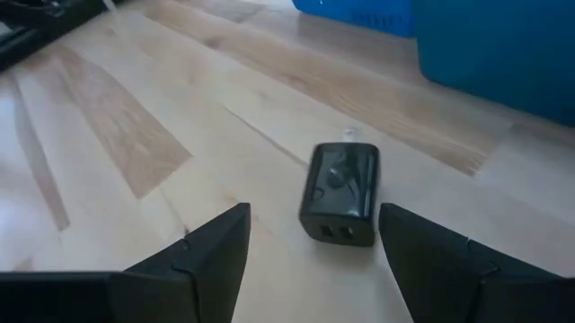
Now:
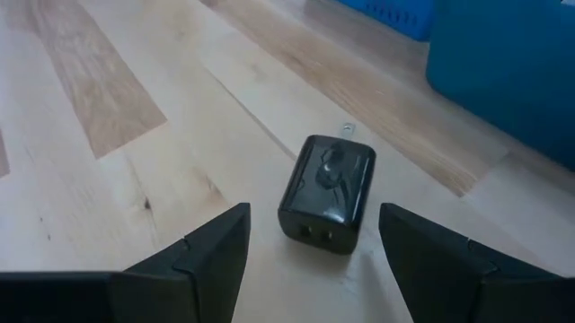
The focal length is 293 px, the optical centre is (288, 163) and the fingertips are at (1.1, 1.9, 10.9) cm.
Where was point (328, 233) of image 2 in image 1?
[348, 230]
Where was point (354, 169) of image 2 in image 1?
[358, 167]
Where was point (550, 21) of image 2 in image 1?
out of view
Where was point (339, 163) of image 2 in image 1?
[344, 164]
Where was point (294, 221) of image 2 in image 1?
[315, 223]
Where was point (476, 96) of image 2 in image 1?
[471, 79]
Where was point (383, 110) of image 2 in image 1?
[385, 109]
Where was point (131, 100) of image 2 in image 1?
[159, 143]
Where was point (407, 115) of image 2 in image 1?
[410, 109]
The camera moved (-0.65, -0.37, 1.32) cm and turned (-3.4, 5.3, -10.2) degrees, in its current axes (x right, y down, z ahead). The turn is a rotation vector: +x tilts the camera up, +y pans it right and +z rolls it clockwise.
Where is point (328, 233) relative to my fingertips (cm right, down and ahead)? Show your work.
In image 1: (348, 230)
Lens distortion: small
Without the rotation = (348, 230) rotated by (3.4, -5.3, 10.2) degrees = (309, 218)
Disparity in x = 309 - 328 = -19 px
Pixels from centre = 309 - 288 = 21 px
Depth = (focal length × move right - pixels from centre × move ahead) / disparity = (293 × (-0.65) - 21 × 1.32) / (-19) = (-190.45 - 27.72) / (-19) = -218.17 / (-19) = 11.5 cm
Right of the camera = (x - centre x) × depth / focal length = (328 - 288) × 11.5 / 293 = 1.6 cm
Down from the camera = (y - centre y) × depth / focal length = (233 - 163) × 11.5 / 293 = 2.7 cm
Offset = (right, down, depth) - fingertips = (1.6, 2.7, 11.5) - (1.1, 1.9, 10.9) = (0.5, 0.8, 0.6) cm
Between the fingers? maybe
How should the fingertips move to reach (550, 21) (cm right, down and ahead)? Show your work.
In image 1: out of view, so can't triangulate
Depth ≈ 11.0 cm
Right of the camera = (x - centre x) × depth / focal length = (550 - 288) × 11.0 / 293 = 9.8 cm
Down from the camera = (y - centre y) × depth / focal length = (21 - 163) × 11.0 / 293 = -5.3 cm
Offset = (right, down, depth) - fingertips = (9.8, -5.3, 11.0) - (1.1, 1.9, 10.9) = (8.7, -7.2, 0.1) cm
Between the fingers? no
